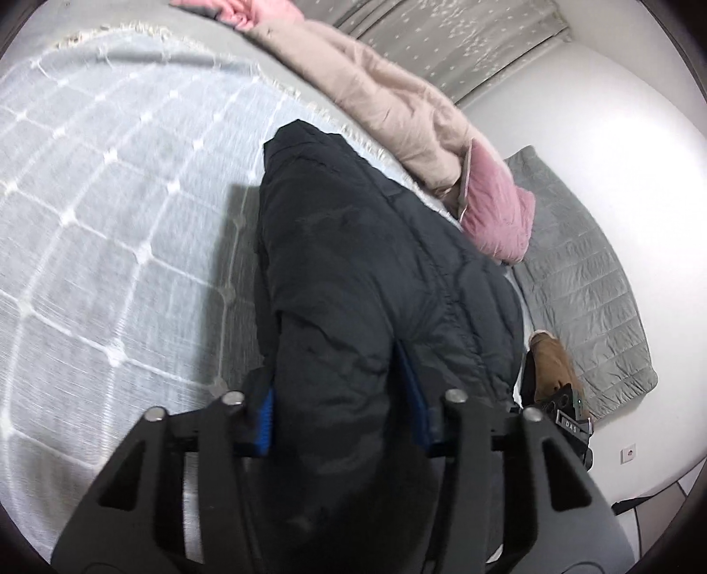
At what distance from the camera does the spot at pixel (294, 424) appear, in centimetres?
9.1 cm
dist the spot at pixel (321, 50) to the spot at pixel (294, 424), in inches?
32.0 in
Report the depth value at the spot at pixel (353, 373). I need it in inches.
4.4 in
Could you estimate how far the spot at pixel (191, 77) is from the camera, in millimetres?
243 mm
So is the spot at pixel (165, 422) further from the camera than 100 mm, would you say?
No
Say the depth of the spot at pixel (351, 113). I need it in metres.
0.627 m
